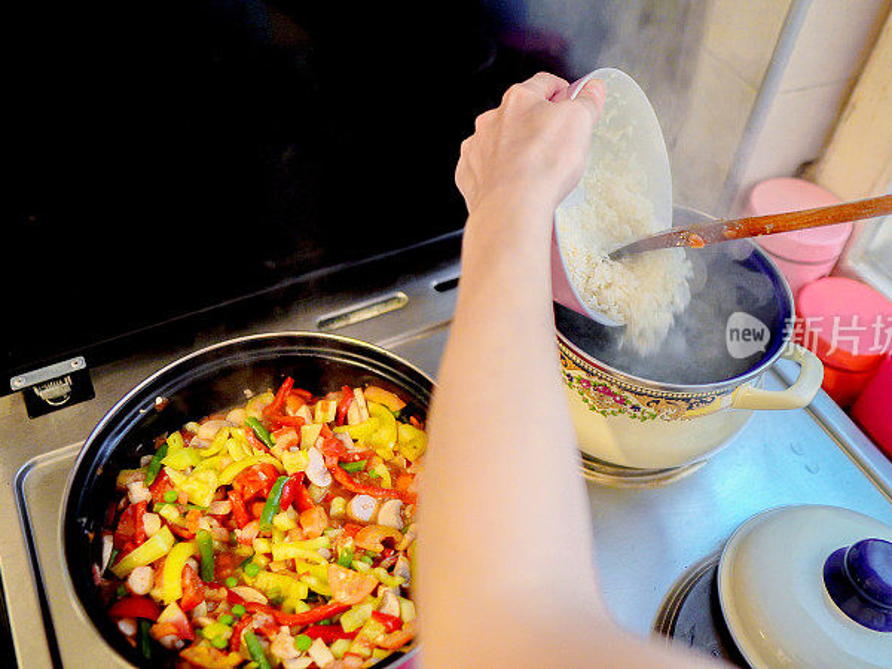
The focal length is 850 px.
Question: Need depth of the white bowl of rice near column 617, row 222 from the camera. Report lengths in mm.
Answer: The depth is 581 millimeters.

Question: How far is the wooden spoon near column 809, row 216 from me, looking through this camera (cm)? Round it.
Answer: The camera is 49 centimeters from the wooden spoon near column 809, row 216.

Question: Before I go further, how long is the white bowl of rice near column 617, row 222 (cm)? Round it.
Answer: around 18 centimeters

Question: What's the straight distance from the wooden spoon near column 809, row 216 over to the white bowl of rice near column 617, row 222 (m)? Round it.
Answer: approx 0.13 meters

